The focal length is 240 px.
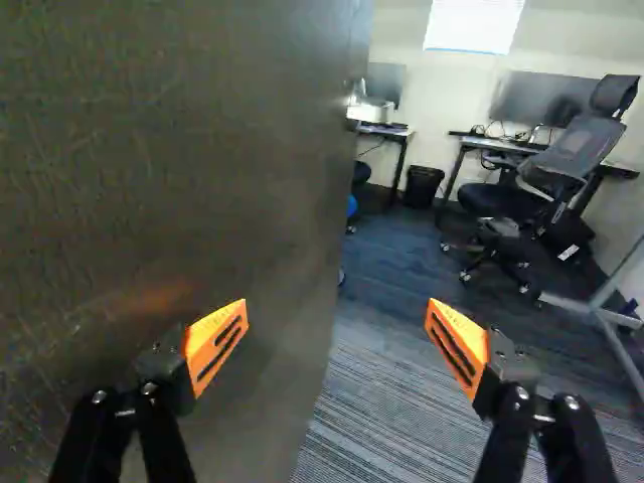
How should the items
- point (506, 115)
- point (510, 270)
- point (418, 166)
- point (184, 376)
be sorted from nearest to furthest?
point (184, 376) < point (510, 270) < point (506, 115) < point (418, 166)

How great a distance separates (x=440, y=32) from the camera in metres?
2.052

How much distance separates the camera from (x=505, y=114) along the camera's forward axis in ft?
6.801

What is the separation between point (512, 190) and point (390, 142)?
1471mm

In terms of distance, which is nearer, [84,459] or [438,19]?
[84,459]

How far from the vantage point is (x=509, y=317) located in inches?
54.84

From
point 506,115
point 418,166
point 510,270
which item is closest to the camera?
point 510,270

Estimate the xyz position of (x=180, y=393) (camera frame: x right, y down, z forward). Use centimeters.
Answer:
(-7.2, 6.8, 11.3)

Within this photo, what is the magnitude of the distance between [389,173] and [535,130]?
1.370 meters

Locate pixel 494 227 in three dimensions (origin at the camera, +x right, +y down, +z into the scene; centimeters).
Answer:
(104.5, -15.2, 151.8)

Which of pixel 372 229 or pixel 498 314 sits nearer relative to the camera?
pixel 498 314

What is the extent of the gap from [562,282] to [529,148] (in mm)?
1127

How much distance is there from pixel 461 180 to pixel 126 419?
3.003 metres

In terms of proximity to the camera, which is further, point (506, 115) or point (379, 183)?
point (379, 183)

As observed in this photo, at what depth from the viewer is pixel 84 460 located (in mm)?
76

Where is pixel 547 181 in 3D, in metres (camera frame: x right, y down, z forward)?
(1.235, -0.399, 1.337)

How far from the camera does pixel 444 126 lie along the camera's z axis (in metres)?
2.394

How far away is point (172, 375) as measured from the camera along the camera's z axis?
0.108 metres

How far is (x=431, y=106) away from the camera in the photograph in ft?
7.735

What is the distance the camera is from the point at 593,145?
1.253 metres

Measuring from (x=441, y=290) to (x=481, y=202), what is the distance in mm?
596

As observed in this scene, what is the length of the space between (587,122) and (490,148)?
601mm

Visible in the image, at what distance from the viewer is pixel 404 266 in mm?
1742
